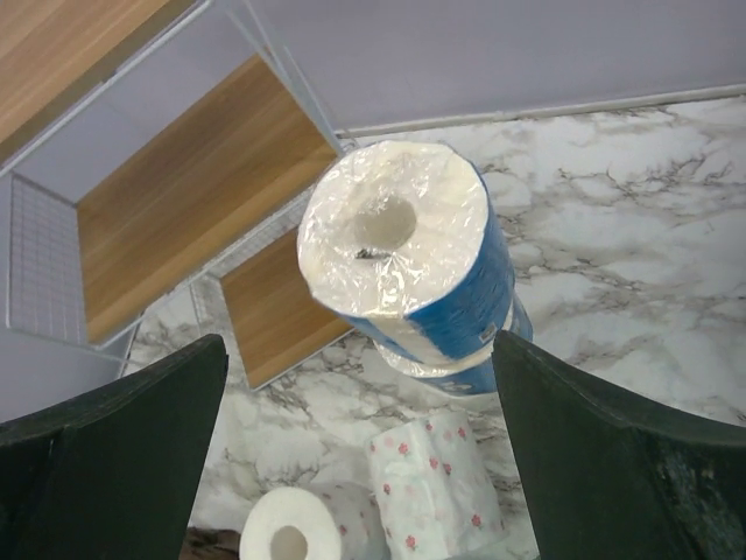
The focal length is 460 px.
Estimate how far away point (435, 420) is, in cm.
42.4
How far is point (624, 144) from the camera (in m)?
0.536
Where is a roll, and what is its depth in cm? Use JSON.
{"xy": [402, 250], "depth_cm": 22.9}
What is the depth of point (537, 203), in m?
0.556
